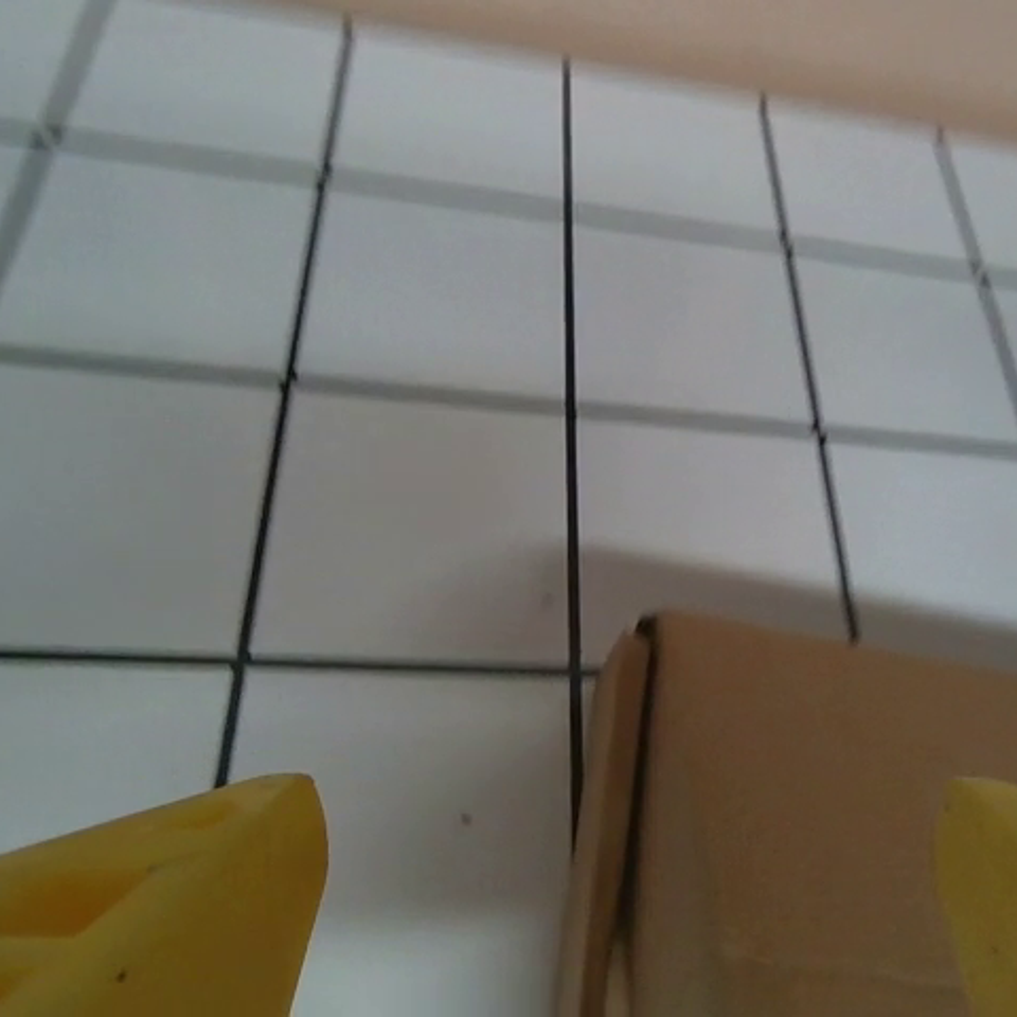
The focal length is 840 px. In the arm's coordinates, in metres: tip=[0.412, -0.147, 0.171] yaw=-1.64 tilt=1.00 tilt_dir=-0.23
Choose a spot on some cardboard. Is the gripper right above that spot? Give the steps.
Cardboard: pixel (797, 757)
Going straight down, the gripper lands at: (479, 919)
Error right in the picture ≈ 0.073 m
Error up in the picture ≈ 0.035 m
Picture right, in the arm's axes = (cos(yaw), sin(yaw)) = (cos(-1.64), sin(-1.64)) = (-0.069, -0.998)
Picture up, in the arm's axes = (-sin(yaw), cos(yaw)) = (0.998, -0.069)
Move = error right × picture right + error up × picture up = 0.073 × (-0.069, -0.998) + 0.035 × (0.998, -0.069) = (0.030, -0.075) m
Goal = tip + move = (0.412, -0.147) + (0.030, -0.075) = (0.442, -0.222) m
Distance to move = √(0.030² + (-0.075)²) = 0.081 m
Lined up (within 0.02 m)? 0.081 ≥ 0.02, so no
